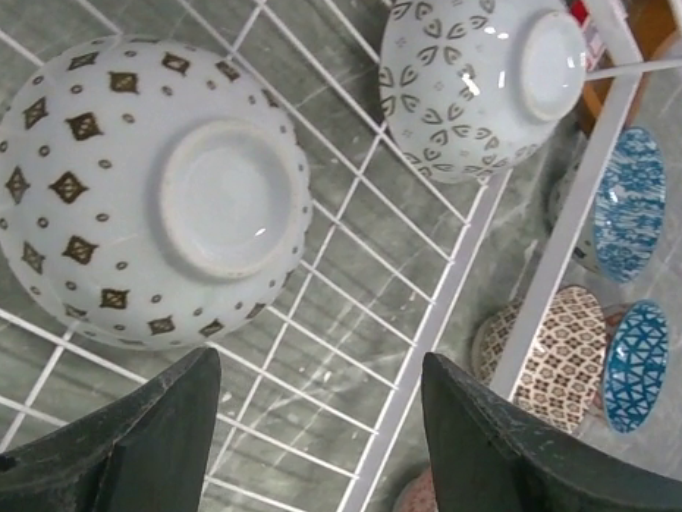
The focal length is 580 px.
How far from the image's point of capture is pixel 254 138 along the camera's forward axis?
18.0cm

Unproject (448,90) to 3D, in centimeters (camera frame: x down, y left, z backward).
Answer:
(-7.6, -4.9, -27.0)

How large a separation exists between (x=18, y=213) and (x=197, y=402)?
0.098 m

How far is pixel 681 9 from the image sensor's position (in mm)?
278

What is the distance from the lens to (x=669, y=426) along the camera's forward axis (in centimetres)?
69.5

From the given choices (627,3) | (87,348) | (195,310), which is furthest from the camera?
(627,3)

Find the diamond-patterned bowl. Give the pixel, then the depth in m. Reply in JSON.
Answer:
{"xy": [150, 198], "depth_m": 0.165}

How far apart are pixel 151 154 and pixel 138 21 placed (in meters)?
0.120

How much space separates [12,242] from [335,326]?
19.7 cm

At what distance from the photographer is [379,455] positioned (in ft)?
0.974

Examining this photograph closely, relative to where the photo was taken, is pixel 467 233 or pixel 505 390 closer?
pixel 505 390

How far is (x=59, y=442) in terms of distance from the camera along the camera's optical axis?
82 millimetres

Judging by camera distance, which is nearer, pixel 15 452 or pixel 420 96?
pixel 15 452

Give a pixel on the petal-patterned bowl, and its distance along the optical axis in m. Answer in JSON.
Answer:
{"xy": [480, 59], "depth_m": 0.264}

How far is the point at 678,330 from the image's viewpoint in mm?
680

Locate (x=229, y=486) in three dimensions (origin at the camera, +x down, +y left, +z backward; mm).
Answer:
(125, 60, -302)

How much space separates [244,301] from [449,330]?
0.791 ft

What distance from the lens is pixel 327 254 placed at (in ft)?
1.094

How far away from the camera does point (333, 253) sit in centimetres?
33.6
